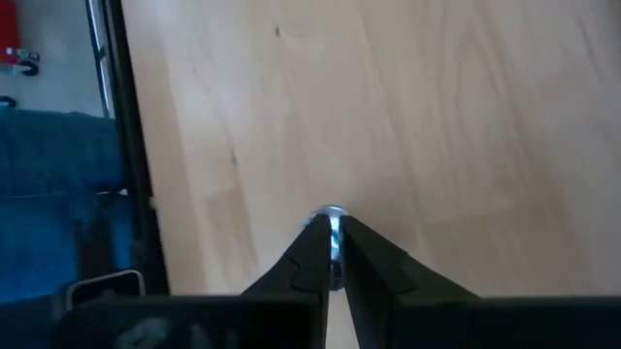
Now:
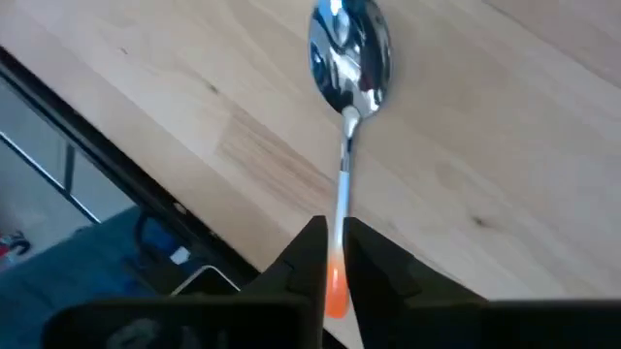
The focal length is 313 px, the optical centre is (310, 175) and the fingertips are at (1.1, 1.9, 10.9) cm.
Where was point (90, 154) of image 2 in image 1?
[120, 113]
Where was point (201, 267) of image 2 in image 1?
[130, 265]
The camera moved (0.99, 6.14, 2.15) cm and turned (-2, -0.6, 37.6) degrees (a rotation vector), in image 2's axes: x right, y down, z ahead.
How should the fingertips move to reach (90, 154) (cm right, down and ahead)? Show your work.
Same point in image 1: (120, 113)
Lens distortion: small
Without the rotation = (120, 113) rotated by (2, 0.6, -37.6) degrees = (122, 230)
Disparity in y = 230 - 154 = 76 px
Pixels from centre = 230 - 175 = 55 px
Depth = (focal length * move down - pixels from centre * move ahead) / disparity = (313 * 6.14 - 55 * 2.15) / 76 = (1921.82 - 118.25) / 76 = 1803.57 / 76 = 23.7 cm
Right of the camera = (x - centre x) * depth / focal length = (90 - 310) * 23.7 / 313 = -16.7 cm
Down from the camera = (y - centre y) * depth / focal length = (154 - 175) * 23.7 / 313 = -1.6 cm
From the fingertips = (right, down, depth) - fingertips = (-16.7, -1.6, 23.7) - (1.1, 1.9, 10.9) = (-17.8, -3.5, 12.8) cm
Between the fingers? no
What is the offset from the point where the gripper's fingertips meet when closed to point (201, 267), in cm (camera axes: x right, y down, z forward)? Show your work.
Same point in image 1: (130, 265)
Lens distortion: small
Without the rotation = (130, 265) rotated by (2, 0.6, -37.6) degrees = (224, 342)
Disparity in y = 342 - 267 = 75 px
Pixels from centre = 342 - 175 = 167 px
Depth = (focal length * move down - pixels from centre * move ahead) / disparity = (313 * 6.14 - 167 * 2.15) / 75 = (1921.82 - 359.05) / 75 = 1562.77 / 75 = 20.8 cm
Right of the camera = (x - centre x) * depth / focal length = (201 - 310) * 20.8 / 313 = -7.2 cm
Down from the camera = (y - centre y) * depth / focal length = (267 - 175) * 20.8 / 313 = 6.1 cm
From the fingertips = (right, down, depth) - fingertips = (-7.2, 6.1, 20.8) - (1.1, 1.9, 10.9) = (-8.3, 4.2, 9.9) cm
Between the fingers? no
